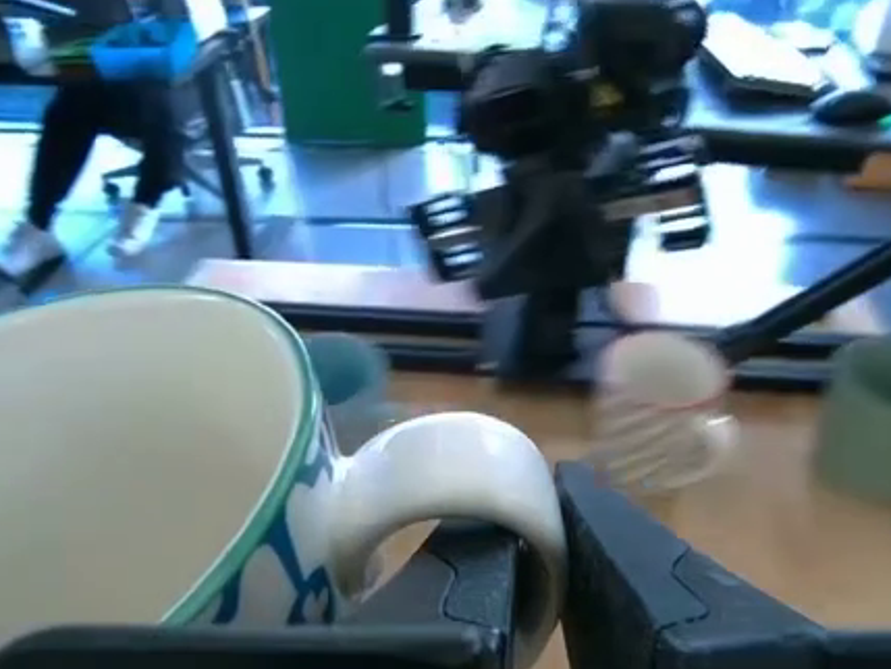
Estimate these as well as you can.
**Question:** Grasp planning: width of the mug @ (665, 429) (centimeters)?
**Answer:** 8.8 cm

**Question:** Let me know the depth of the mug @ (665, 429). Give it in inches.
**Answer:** 17.7 in, roughly.

